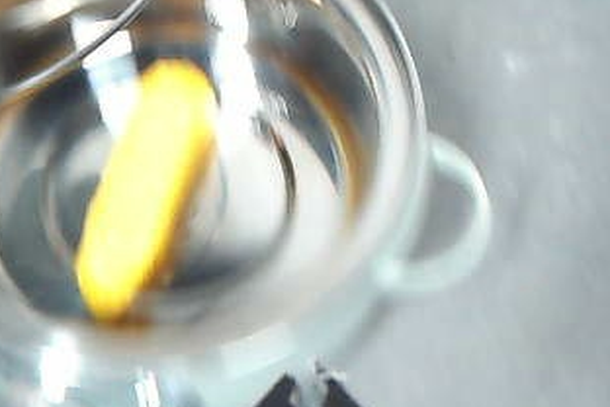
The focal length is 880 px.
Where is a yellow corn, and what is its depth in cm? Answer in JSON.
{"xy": [157, 161], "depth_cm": 41.1}
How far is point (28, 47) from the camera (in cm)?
45.8
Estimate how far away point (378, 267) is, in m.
0.38
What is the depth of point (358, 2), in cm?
40.6
